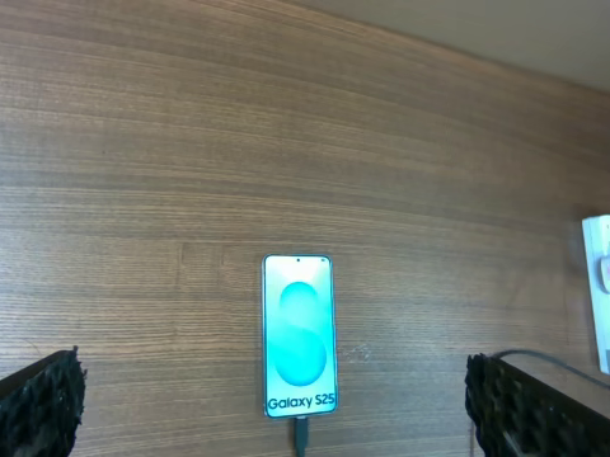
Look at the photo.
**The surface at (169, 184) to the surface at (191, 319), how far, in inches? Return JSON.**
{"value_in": 4.9}

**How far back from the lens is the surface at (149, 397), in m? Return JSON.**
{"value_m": 0.330}

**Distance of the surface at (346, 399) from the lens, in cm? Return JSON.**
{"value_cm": 39.7}

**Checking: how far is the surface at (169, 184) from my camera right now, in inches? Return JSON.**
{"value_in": 14.6}

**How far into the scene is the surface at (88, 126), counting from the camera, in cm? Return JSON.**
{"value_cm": 35.4}

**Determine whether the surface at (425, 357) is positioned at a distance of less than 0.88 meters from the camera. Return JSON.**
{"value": true}

